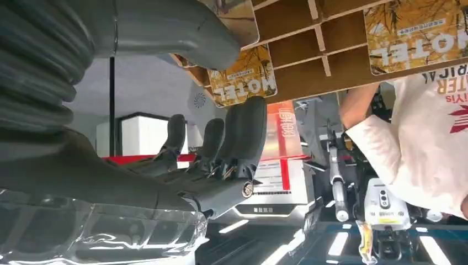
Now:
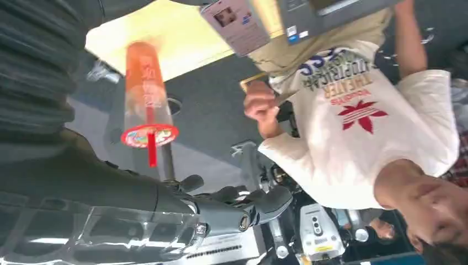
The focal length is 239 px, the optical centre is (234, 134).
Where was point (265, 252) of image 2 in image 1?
[313, 199]
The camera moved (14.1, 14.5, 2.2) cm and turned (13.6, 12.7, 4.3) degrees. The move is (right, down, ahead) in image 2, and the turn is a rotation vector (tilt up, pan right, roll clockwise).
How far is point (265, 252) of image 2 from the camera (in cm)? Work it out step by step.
In image 1: (313, 199)
Lens distortion: small
Corrected for the turn = (313, 199) rotated by (-13.6, -12.7, -4.3) degrees = (269, 256)
Parallax in x = 269 − 265 = 4 px, too small to triangulate
Estimated depth ≈ 700.5 cm
